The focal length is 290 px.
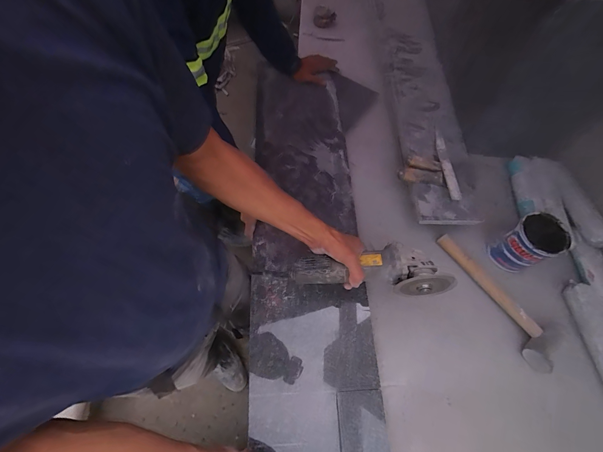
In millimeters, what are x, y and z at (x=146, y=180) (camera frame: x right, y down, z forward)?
(-127, -37, 238)

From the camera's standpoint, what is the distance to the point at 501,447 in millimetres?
556

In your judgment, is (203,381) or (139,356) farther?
(203,381)

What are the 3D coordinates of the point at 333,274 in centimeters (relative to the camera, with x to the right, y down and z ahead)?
(6.0, 9.1, 54.2)

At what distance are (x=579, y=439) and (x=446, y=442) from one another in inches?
10.00

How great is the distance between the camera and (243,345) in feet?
4.27

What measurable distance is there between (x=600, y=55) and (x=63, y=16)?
0.95 meters

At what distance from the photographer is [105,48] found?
0.19 metres

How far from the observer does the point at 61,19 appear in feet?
0.53

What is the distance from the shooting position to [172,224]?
294 millimetres

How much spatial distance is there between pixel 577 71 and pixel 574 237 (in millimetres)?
396

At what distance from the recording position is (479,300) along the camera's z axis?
65.7 cm

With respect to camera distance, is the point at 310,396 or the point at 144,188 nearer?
the point at 144,188

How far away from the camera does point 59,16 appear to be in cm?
16.1

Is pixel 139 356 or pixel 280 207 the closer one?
pixel 139 356

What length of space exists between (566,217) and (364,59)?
30.41 inches

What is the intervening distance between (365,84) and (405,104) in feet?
0.57

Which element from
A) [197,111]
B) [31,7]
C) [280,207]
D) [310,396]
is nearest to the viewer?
[31,7]

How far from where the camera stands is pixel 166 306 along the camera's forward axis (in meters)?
0.32

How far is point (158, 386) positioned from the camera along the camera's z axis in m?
0.45

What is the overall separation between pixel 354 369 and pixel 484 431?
275mm

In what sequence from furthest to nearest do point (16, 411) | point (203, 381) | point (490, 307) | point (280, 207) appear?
point (203, 381) → point (490, 307) → point (280, 207) → point (16, 411)

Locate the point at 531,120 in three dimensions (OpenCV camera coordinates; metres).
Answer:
(0.663, -0.303, 0.835)
